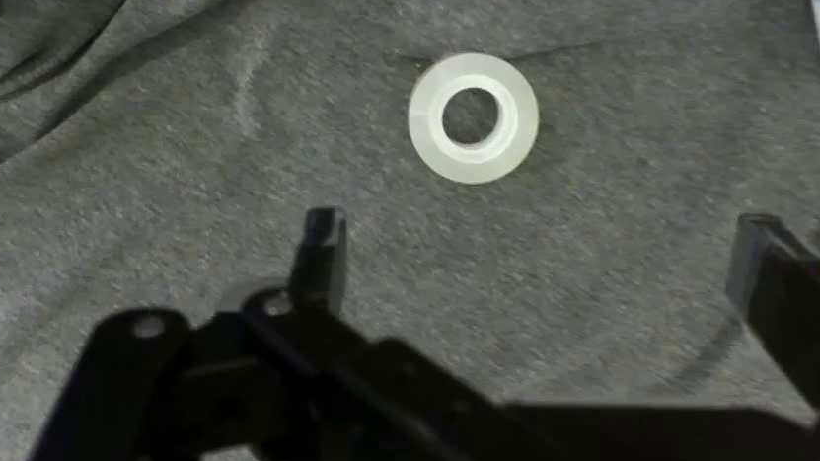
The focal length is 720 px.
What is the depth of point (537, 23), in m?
0.311
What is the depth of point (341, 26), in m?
0.307
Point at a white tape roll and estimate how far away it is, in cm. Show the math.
Position in the image: (478, 163)
Endpoints: (408, 118), (538, 118)
Span in pixels = 538 − 408 = 130 px
Physical span ≈ 5.6 cm
Depth = focal length × physical span ÷ span in pixels = 720 × 5.6 ÷ 130 = 31.0 cm
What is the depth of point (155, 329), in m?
0.106
